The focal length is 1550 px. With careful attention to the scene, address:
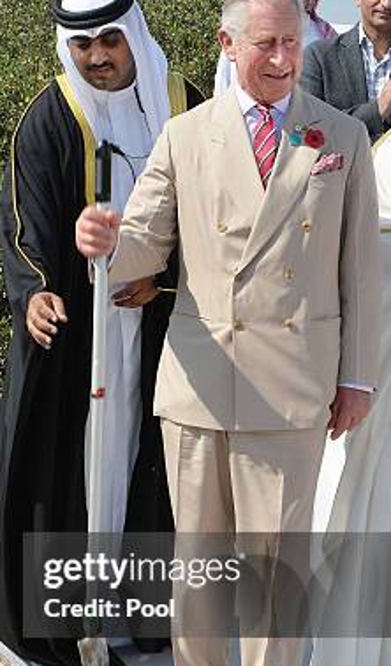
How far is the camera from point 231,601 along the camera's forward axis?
164 inches

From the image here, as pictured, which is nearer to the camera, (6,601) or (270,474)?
(270,474)

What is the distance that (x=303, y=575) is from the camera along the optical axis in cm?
411

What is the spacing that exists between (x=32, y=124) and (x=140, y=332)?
0.71 meters

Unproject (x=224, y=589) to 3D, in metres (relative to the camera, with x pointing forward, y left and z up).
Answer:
(4.11, -0.08, -0.68)

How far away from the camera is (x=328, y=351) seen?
3.97 meters

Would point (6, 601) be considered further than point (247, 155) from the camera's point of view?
Yes

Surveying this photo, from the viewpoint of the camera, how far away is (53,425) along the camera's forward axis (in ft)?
15.6

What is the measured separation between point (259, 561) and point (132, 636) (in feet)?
3.53

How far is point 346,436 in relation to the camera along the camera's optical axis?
14.4 ft

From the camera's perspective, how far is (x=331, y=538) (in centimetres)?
437

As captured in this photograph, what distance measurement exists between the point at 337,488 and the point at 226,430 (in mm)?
557

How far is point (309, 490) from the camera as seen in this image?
4.00 metres

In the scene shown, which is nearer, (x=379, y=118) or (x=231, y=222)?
(x=231, y=222)

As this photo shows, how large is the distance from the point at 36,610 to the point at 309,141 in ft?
5.88

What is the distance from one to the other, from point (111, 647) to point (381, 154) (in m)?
1.78

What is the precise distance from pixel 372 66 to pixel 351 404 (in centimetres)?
185

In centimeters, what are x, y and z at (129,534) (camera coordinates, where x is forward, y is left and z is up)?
(492, 21, -64)

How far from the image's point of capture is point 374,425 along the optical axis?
170 inches

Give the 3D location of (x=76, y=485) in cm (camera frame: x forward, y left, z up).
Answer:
(479, 37, -47)

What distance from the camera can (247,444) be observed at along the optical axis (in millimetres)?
3946
